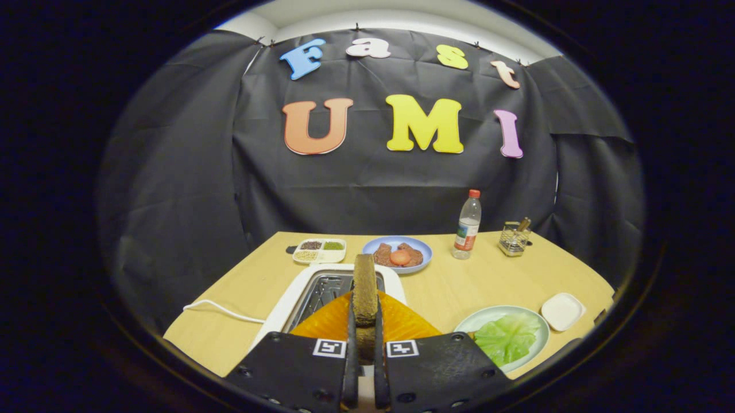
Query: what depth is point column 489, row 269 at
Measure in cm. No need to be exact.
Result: 42 centimetres.
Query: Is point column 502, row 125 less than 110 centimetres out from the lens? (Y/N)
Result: Y.
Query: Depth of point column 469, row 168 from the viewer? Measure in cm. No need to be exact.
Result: 77 centimetres.
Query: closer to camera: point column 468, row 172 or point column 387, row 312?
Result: Point column 387, row 312.
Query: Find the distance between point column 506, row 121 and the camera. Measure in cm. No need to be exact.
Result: 68 centimetres.
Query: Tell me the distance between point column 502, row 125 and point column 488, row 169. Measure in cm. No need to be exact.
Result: 31 centimetres.
